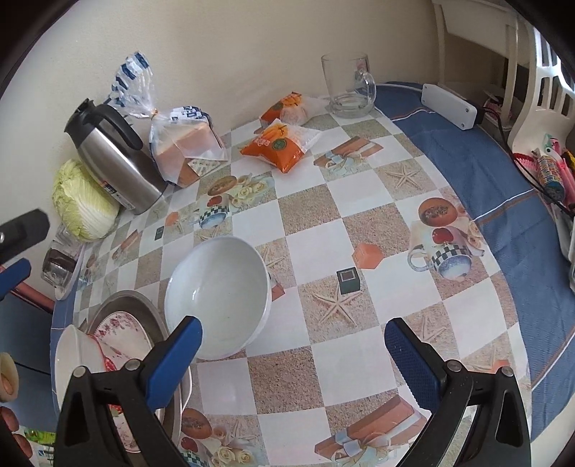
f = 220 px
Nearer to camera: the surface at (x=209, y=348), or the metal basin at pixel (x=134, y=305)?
surface at (x=209, y=348)
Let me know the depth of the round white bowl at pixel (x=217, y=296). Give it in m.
0.221
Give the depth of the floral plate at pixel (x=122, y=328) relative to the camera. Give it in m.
0.218
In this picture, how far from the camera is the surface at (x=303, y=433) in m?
0.154
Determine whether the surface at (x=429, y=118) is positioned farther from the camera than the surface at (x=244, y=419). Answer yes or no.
Yes.
